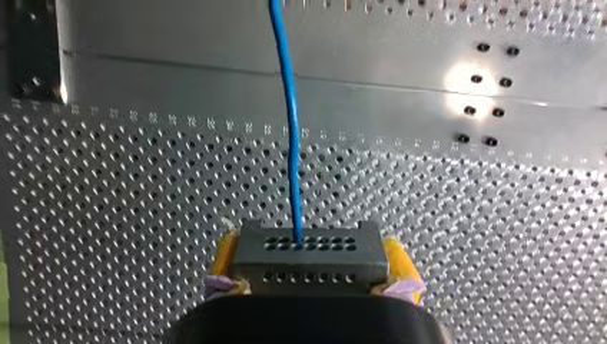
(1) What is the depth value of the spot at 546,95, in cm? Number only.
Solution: 44.2
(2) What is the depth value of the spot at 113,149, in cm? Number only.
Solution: 46.0
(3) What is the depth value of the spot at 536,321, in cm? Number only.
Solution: 52.3
